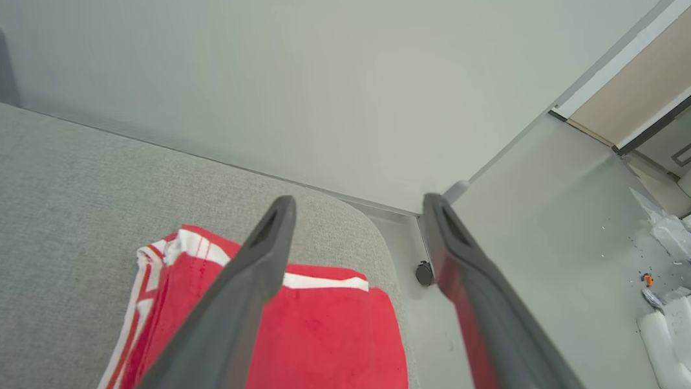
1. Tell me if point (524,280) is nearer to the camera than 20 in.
no
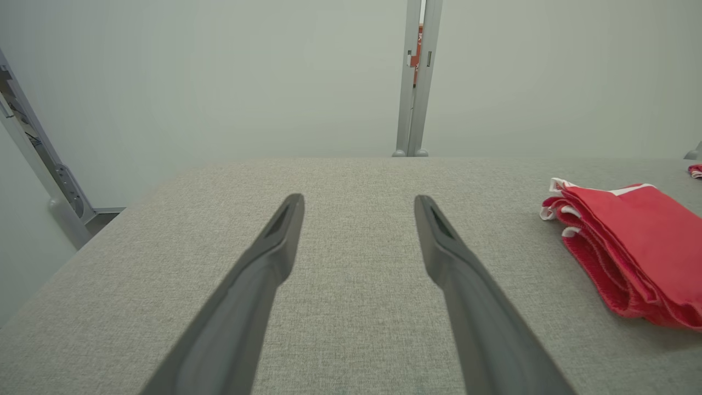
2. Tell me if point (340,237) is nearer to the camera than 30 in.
yes
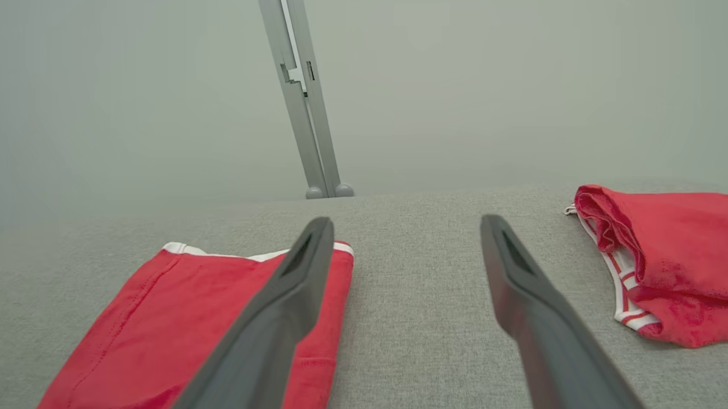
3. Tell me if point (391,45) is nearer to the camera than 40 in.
yes
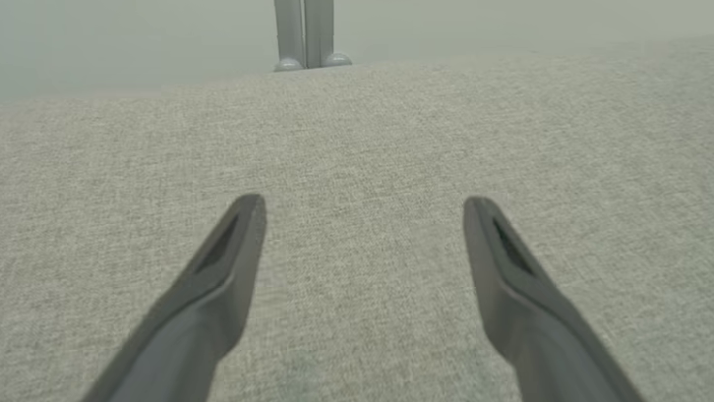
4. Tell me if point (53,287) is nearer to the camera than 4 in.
no
